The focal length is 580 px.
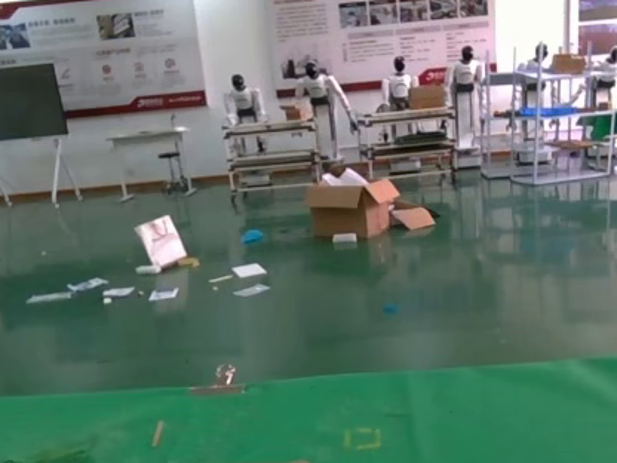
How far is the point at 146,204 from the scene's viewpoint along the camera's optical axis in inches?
268.43

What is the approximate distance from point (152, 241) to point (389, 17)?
13.371ft

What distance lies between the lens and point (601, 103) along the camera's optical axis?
20.041 feet

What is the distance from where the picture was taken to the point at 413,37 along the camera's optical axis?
6682 millimetres

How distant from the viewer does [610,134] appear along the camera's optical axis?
5753 millimetres

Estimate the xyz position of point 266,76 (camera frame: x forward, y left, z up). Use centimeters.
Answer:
(688.6, 46.9, 176.6)

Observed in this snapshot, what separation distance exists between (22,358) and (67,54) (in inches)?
183.31

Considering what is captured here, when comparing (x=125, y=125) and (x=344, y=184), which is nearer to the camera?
(x=344, y=184)

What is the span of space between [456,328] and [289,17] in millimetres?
4864

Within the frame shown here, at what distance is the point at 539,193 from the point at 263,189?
316.4 centimetres

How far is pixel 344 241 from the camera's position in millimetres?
4526

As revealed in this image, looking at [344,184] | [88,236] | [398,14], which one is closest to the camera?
[344,184]

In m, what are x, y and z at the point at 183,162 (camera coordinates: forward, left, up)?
(7.178, 1.478, 0.810)

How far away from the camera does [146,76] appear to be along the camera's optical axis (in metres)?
6.835

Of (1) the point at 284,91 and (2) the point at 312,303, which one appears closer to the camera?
(2) the point at 312,303

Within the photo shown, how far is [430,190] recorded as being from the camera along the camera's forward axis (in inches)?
247.99

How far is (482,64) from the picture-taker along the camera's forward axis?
21.840ft

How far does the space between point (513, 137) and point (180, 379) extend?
16.305 ft

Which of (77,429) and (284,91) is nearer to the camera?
(77,429)

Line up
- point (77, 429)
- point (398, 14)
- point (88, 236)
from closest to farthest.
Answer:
point (77, 429) < point (88, 236) < point (398, 14)

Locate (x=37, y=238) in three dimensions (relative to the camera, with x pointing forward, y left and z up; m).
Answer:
(5.646, 2.510, -0.073)

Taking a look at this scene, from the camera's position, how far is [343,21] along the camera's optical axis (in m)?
6.687

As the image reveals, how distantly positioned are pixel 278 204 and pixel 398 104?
1926 millimetres
